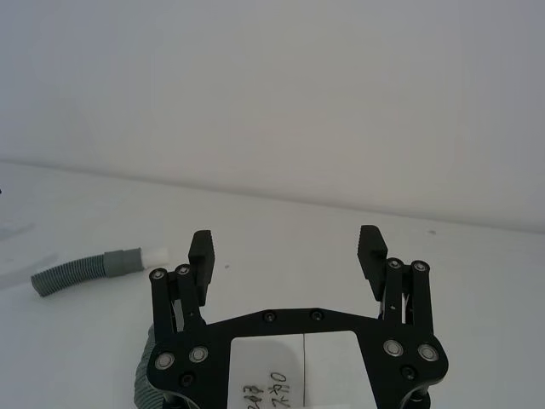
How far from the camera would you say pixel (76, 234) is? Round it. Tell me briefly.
It's roughly 45 centimetres from the lens.

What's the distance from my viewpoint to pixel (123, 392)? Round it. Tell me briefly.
That's 27 centimetres.

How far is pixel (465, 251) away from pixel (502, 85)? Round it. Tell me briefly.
Estimated: 21 centimetres.

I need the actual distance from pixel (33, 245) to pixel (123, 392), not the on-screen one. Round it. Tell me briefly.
26 centimetres

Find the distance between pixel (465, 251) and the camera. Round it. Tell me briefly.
45 centimetres or so.

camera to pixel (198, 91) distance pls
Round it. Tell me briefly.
Somewhere near 48 centimetres.

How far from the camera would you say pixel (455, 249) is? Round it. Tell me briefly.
It's roughly 45 centimetres from the lens.

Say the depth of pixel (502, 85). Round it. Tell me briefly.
About 41 centimetres from the camera.

